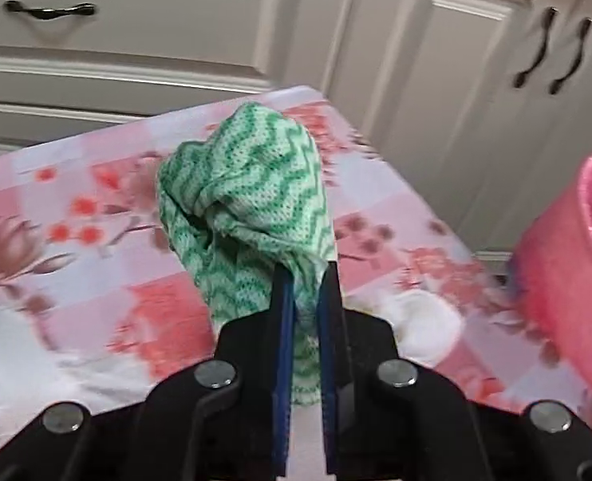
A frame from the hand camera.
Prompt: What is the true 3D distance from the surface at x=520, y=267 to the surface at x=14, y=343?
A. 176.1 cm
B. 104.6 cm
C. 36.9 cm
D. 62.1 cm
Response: C

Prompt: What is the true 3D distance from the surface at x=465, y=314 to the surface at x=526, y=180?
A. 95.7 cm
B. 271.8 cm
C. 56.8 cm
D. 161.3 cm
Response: C

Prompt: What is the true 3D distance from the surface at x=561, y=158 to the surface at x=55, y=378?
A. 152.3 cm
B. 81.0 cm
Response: B

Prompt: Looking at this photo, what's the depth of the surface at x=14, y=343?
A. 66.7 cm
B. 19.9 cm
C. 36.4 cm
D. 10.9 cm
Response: B

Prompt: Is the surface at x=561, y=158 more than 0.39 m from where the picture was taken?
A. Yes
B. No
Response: A

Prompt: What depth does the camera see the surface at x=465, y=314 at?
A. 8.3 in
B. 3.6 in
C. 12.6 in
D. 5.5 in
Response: C

